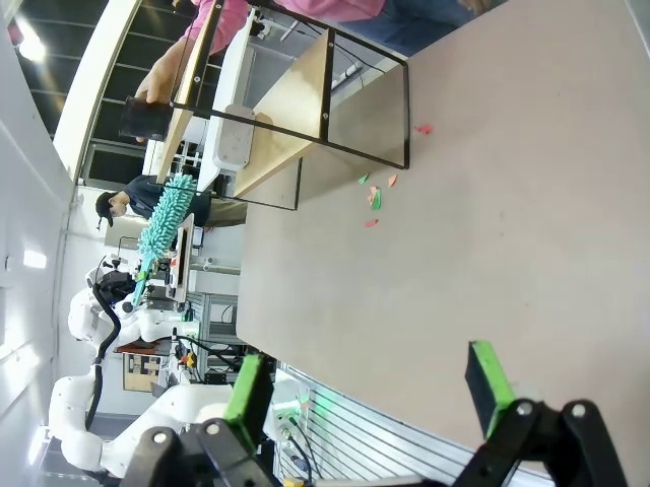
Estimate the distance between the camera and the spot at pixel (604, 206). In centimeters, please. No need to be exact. 29 cm
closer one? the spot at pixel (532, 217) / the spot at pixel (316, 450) the spot at pixel (532, 217)
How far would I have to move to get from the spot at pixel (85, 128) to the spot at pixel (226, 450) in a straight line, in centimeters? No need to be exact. 524 cm
